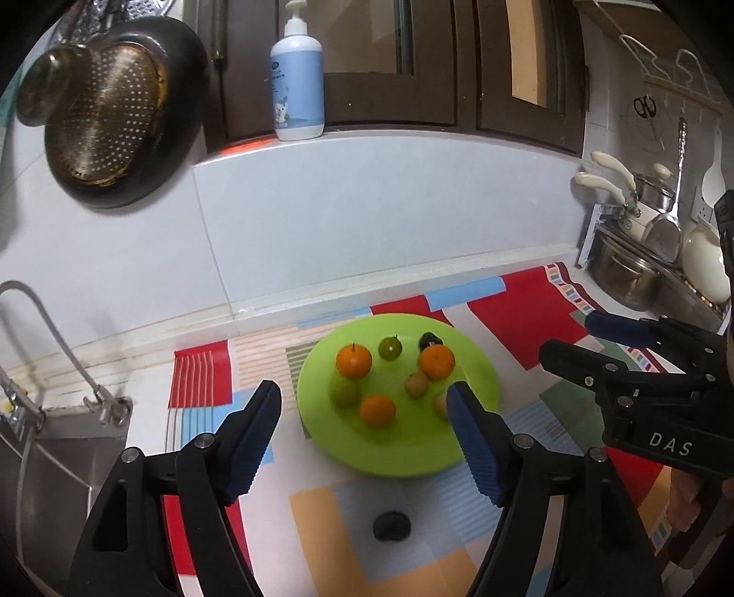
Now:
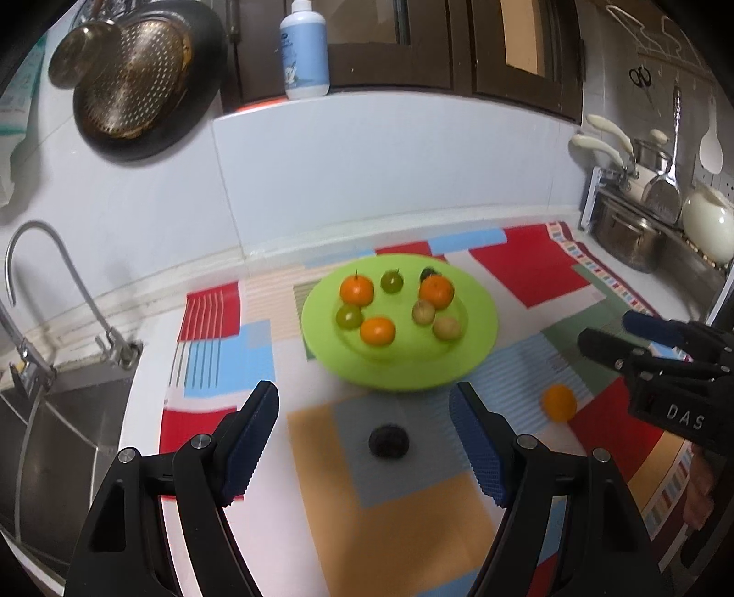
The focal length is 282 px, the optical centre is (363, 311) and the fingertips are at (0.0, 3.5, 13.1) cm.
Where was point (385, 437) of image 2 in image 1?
[388, 523]
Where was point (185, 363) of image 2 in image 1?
[179, 433]
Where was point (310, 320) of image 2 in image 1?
[306, 392]
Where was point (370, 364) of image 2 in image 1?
[370, 445]
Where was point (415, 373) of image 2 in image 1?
[416, 455]
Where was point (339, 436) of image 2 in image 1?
[342, 518]
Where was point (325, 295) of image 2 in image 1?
[321, 363]
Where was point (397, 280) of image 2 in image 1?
[396, 347]
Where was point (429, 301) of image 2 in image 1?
[429, 375]
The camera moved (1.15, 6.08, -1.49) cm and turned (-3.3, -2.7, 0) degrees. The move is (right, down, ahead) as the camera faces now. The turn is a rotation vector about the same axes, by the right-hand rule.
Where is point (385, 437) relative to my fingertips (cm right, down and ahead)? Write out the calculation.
Match in image 1: (388, 523)
Lens distortion: too large to triangulate
Estimated depth ~ 19.2 cm
Right of the camera ~ 1.6 cm
Down from the camera ~ 9.2 cm
From the fingertips = (right, down, depth) - fingertips = (1.6, 9.2, 19.2) - (0.0, 3.5, 13.1) = (1.6, 5.7, 6.1) cm
Is that point where the fingertips would close? no
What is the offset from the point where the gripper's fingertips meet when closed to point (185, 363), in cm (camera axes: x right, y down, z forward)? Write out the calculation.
Match in image 1: (179, 433)
Lens distortion: too large to triangulate
Estimated depth ~ 27.0 cm
Right of the camera ~ -20.2 cm
Down from the camera ~ 5.8 cm
From the fingertips = (right, down, depth) - fingertips = (-20.2, 5.8, 27.0) - (0.0, 3.5, 13.1) = (-20.2, 2.3, 13.9) cm
Is that point where the fingertips would close? no
